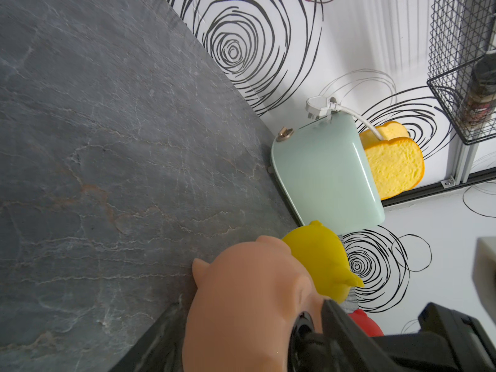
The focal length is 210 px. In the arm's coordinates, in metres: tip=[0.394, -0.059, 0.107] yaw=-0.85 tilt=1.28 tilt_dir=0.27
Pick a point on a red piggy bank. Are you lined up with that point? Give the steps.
Red piggy bank: pixel (365, 321)
Going straight down, the gripper lands at: (129, 314)
Error right in the picture ≈ 0.399 m
Error up in the picture ≈ 0.003 m
Picture right, in the arm's axes = (cos(yaw), sin(yaw)) = (cos(-0.85), sin(-0.85)) = (0.660, -0.751)
Picture up, in the arm's axes = (-sin(yaw), cos(yaw)) = (0.751, 0.660)
Move = error right · picture right + error up · picture up = 0.399 · (0.660, -0.751) + 0.003 · (0.751, 0.660) = (0.266, -0.298) m
New position = tip + move = (0.394, -0.059) + (0.266, -0.298) = (0.660, -0.357) m
Distance to move = √(0.266² + (-0.298)²) = 0.399 m
Lined up (within 0.02 m)? 0.399 ≥ 0.02, so no
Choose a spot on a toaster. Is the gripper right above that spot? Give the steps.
Toaster: pixel (320, 174)
Going straight down, the gripper lands at: (129, 314)
Error right in the picture ≈ 0.225 m
Error up in the picture ≈ 0.207 m
Picture right, in the arm's axes = (cos(yaw), sin(yaw)) = (cos(-0.85), sin(-0.85)) = (0.660, -0.751)
Picture up, in the arm's axes = (-sin(yaw), cos(yaw)) = (0.751, 0.660)
Move = error right · picture right + error up · picture up = 0.225 · (0.660, -0.751) + 0.207 · (0.751, 0.660) = (0.304, -0.032) m
New position = tip + move = (0.394, -0.059) + (0.304, -0.032) = (0.698, -0.091) m
Distance to move = √(0.304² + (-0.032)²) = 0.306 m
Lined up (within 0.02 m)? 0.306 ≥ 0.02, so no
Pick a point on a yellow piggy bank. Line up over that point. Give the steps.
Yellow piggy bank: pixel (317, 254)
Going straight down, the gripper lands at: (129, 314)
Error right in the picture ≈ 0.195 m
Error up in the picture ≈ 0.072 m
Picture right, in the arm's axes = (cos(yaw), sin(yaw)) = (cos(-0.85), sin(-0.85)) = (0.660, -0.751)
Picture up, in the arm's axes = (-sin(yaw), cos(yaw)) = (0.751, 0.660)
Move = error right · picture right + error up · picture up = 0.195 · (0.660, -0.751) + 0.072 · (0.751, 0.660) = (0.183, -0.099) m
New position = tip + move = (0.394, -0.059) + (0.183, -0.099) = (0.577, -0.158) m
Distance to move = √(0.183² + (-0.099)²) = 0.208 m
Lined up before moving (within 0.02 m)? 0.208 ≥ 0.02, so no
